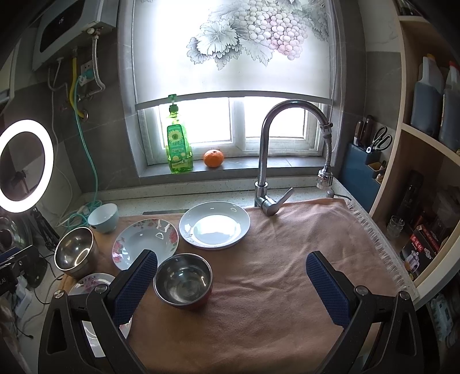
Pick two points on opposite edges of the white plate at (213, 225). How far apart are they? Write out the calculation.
Real span ~ 17.8 cm
Edges: (179, 225), (249, 225)
Span in the image = 249 - 179 = 70 px
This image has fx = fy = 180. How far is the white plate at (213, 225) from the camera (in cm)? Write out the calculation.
Depth = focal length * real span / span in the image = 180 * 17.8 / 70 = 45.8 cm
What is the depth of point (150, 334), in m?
0.23
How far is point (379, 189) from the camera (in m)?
0.40
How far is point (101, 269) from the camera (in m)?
0.34
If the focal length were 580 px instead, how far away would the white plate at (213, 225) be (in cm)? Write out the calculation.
Depth = focal length * real span / span in the image = 580 * 17.8 / 70 = 147.5 cm
